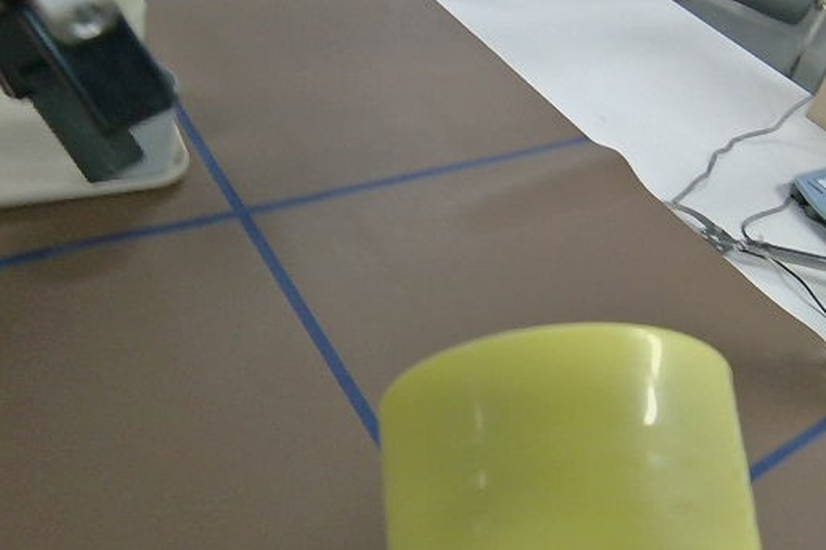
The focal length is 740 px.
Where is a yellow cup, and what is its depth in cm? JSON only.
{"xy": [568, 494], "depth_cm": 11.2}
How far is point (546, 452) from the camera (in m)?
0.115
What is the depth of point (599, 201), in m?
0.755
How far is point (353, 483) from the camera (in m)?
0.463
